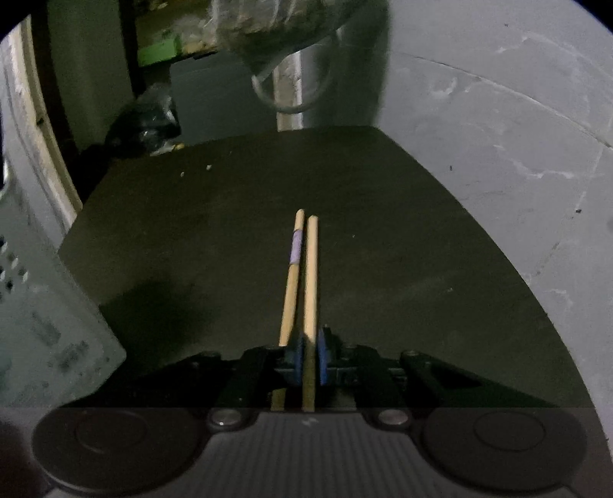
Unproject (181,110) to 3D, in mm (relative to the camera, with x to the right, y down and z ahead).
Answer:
(-489, -585, 872)

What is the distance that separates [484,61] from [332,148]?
23.8 cm

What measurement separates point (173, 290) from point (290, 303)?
0.322ft

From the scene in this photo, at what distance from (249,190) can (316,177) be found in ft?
0.26

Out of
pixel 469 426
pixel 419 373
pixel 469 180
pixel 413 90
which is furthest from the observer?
pixel 413 90

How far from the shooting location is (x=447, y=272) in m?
0.21

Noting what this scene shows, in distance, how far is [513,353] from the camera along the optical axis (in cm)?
15.8

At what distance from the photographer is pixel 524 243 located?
0.20 m

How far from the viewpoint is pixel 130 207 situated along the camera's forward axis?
29.5cm

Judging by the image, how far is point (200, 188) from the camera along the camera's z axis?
1.018ft

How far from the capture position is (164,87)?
130.9cm

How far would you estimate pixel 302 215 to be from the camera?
0.26m

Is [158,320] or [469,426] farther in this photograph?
[158,320]

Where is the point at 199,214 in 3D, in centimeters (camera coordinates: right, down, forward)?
(-11.5, -5.3, 27.3)

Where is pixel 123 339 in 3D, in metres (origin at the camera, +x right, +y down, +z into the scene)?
(-0.138, 0.055, 0.172)

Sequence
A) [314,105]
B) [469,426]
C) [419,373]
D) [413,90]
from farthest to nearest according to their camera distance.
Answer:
[314,105] > [413,90] > [419,373] > [469,426]

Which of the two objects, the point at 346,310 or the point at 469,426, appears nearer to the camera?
the point at 469,426

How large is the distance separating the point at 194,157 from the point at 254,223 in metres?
0.21

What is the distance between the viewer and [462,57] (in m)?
0.20

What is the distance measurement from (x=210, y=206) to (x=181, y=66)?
863 mm

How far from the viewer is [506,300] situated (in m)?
0.19

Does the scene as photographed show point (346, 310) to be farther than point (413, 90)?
No

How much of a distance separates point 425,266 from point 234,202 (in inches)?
7.72
